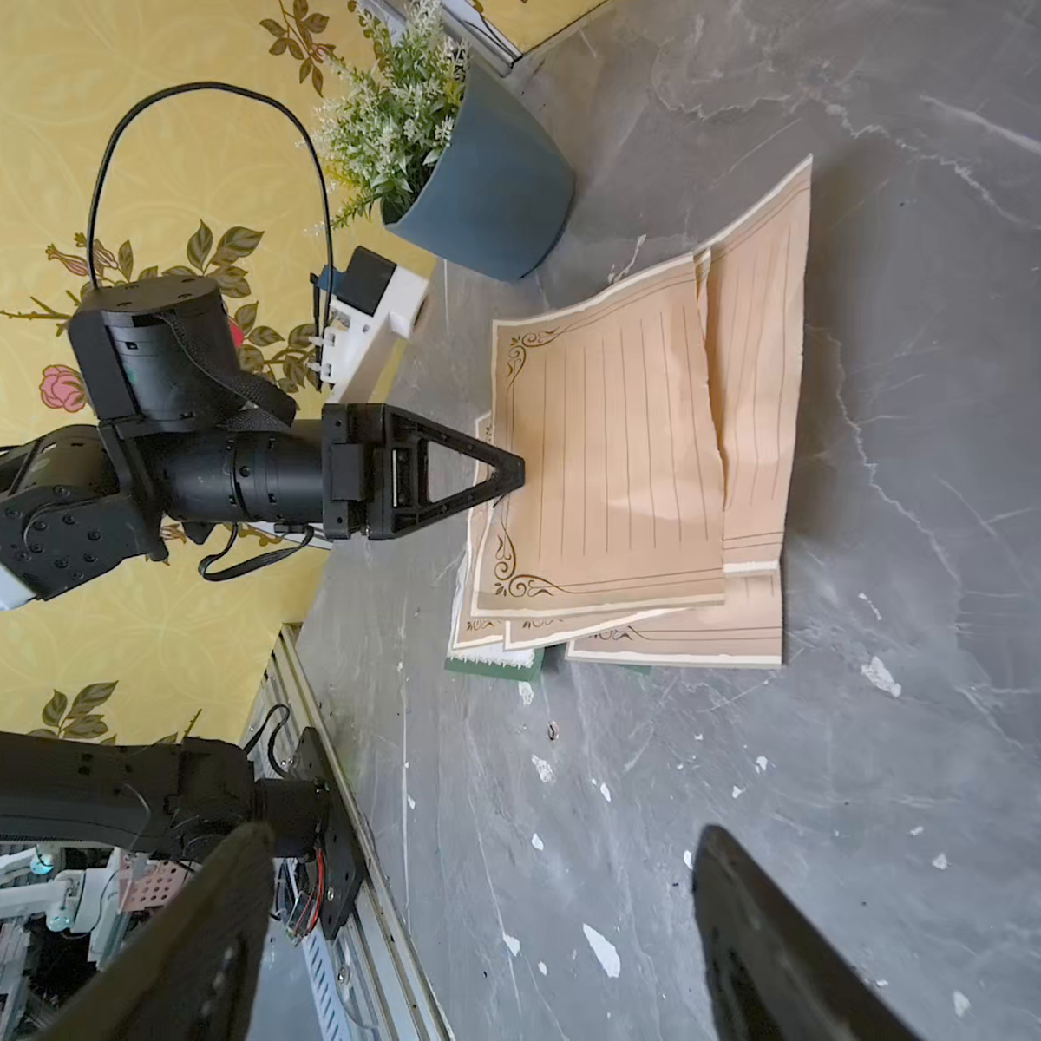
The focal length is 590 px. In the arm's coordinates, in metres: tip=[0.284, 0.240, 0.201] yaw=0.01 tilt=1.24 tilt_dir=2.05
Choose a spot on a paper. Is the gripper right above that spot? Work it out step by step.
Paper: at (617, 461)
Spot straight below the gripper: (932, 885)
Error right in the image ~ -0.076 m
Error up in the image ~ 0.194 m
Image right, in the arm's axes = (cos(yaw), sin(yaw)) = (cos(0.01), sin(0.01)) = (1.000, 0.010)
Image up, in the arm's axes = (-sin(yaw), cos(yaw)) = (-0.010, 1.000)
Move = error right * image right + error up * image up = -0.076 * (1.000, 0.010) + 0.194 * (-0.010, 1.000) = (-0.078, 0.193) m
Target = tip + move = (0.284, 0.240) + (-0.078, 0.193) = (0.206, 0.433) m
Distance to move = sqrt((-0.078)**2 + 0.193**2) = 0.208 m
Lined up (within 0.02 m)? 0.208 >= 0.02, so no
